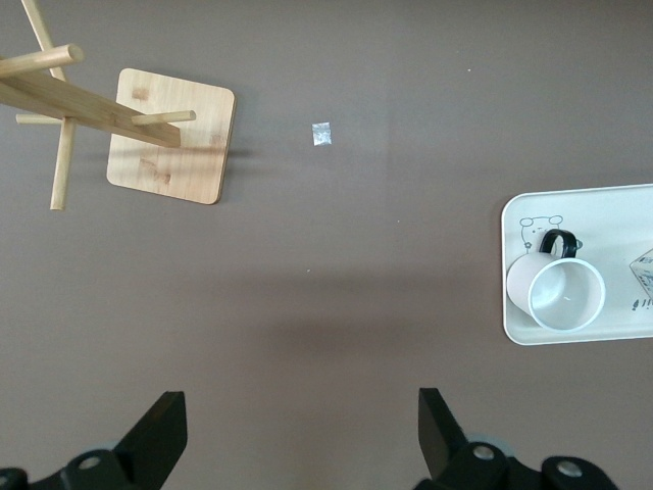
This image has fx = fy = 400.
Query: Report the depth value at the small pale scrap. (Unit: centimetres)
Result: 53.7 cm
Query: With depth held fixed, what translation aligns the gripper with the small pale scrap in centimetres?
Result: Right by 0.0 cm; up by 19.4 cm
